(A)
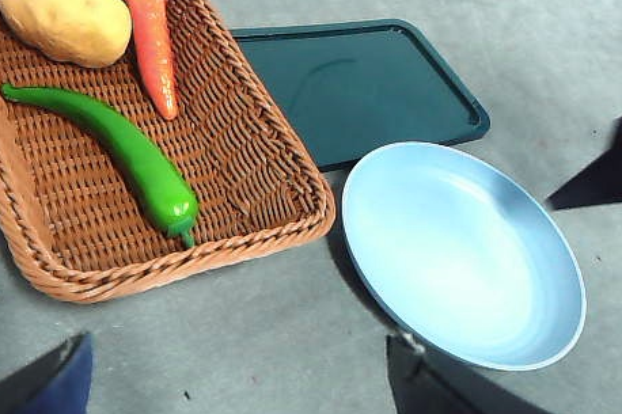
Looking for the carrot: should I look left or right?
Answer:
left
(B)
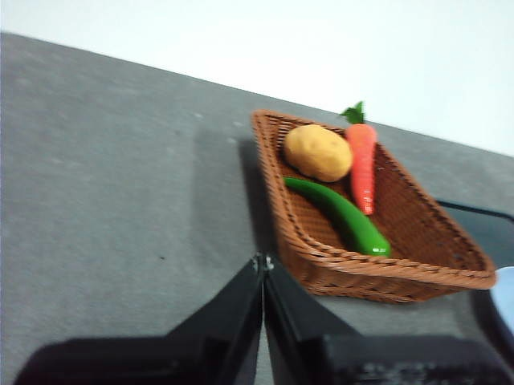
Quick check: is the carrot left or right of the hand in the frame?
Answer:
right
